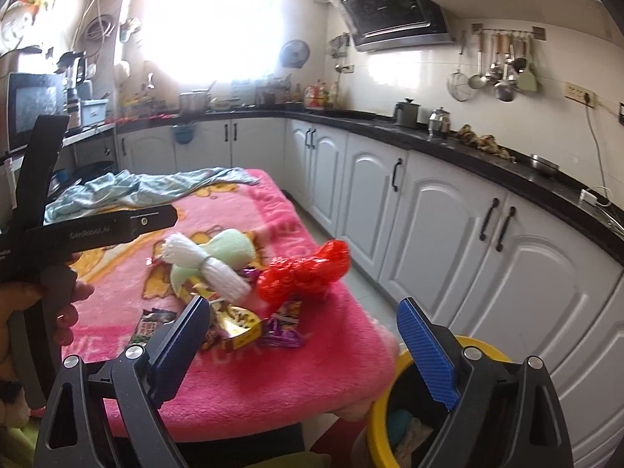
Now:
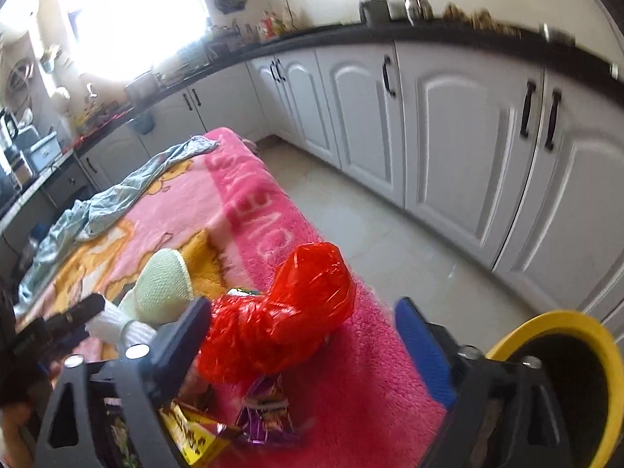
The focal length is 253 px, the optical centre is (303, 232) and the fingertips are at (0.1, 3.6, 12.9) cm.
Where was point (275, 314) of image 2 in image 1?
[316, 260]
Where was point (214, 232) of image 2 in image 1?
[259, 235]
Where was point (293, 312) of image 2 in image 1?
[326, 260]
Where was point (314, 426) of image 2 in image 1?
[311, 337]
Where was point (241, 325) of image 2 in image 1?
[296, 264]
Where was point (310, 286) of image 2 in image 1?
[334, 255]
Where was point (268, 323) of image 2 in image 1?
[312, 264]
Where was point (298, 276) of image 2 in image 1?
[330, 248]
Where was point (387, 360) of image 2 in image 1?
[354, 315]
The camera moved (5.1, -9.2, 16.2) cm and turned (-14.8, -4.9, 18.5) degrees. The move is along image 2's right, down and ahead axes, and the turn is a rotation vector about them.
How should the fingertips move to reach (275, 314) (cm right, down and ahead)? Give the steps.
In image 1: (316, 260)
Lens distortion: small
Without the rotation = (316, 260) rotated by (14.8, 4.9, -18.5) degrees = (336, 186)
Shift in y = 186 - 314 = -128 px
Pixels from centre = 186 - 232 = -46 px
Depth = (focal length * move down - pixels from centre * move ahead) / shift = (253 * (-9.2) - (-46) * 16.2) / (-128) = (-2327.6 - (-745.2)) / (-128) = -1582.4 / (-128) = 12.4 cm
Right of the camera = (x - centre x) * depth / focal length = (275 - 303) * 12.4 / 253 = -1.4 cm
Down from the camera = (y - centre y) * depth / focal length = (314 - 232) * 12.4 / 253 = 4.0 cm
Offset = (right, down, depth) - fingertips = (-1.4, 4.0, 12.4) - (0.1, 3.6, 12.9) = (-1.5, 0.4, -0.5) cm
Between the fingers? yes
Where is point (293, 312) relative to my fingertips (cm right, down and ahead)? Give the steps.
In image 1: (326, 260)
Lens distortion: small
Without the rotation = (326, 260) rotated by (14.8, 4.9, -18.5) degrees = (345, 183)
Shift in y = 183 - 312 = -129 px
Pixels from centre = 183 - 232 = -49 px
Depth = (focal length * move down - pixels from centre * move ahead) / shift = (253 * (-9.2) - (-49) * 16.2) / (-129) = (-2327.6 - (-793.8)) / (-129) = -1533.8 / (-129) = 11.9 cm
Right of the camera = (x - centre x) * depth / focal length = (293 - 303) * 11.9 / 253 = -0.5 cm
Down from the camera = (y - centre y) * depth / focal length = (312 - 232) * 11.9 / 253 = 3.8 cm
Offset = (right, down, depth) - fingertips = (-0.5, 3.8, 11.9) - (0.1, 3.6, 12.9) = (-0.6, 0.2, -1.0) cm
Between the fingers? yes
